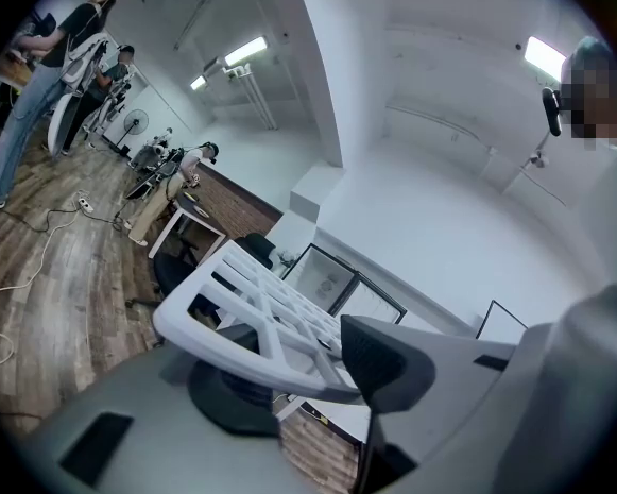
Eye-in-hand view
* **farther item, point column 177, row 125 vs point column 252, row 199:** point column 177, row 125
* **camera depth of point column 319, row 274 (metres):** 1.18
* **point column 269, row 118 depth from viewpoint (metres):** 2.28
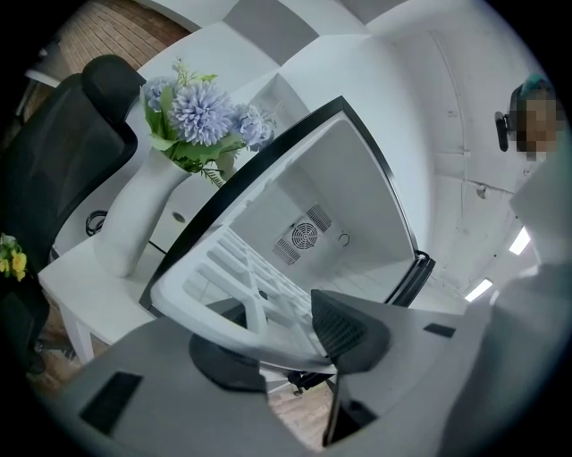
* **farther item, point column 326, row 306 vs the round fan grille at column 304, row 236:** round fan grille at column 304, row 236
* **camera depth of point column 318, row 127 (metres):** 0.15
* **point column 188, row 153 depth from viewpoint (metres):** 0.11
